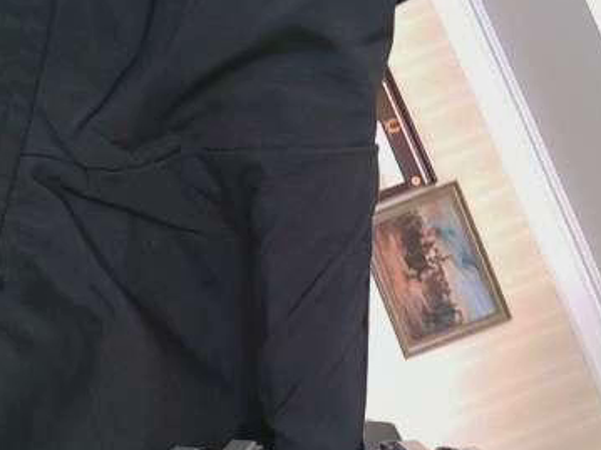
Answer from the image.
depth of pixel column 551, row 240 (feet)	11.9
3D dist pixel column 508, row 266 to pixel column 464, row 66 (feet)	3.8
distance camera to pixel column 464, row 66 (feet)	12.4
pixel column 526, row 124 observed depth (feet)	12.1
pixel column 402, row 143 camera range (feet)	12.0
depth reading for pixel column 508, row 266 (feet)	11.9
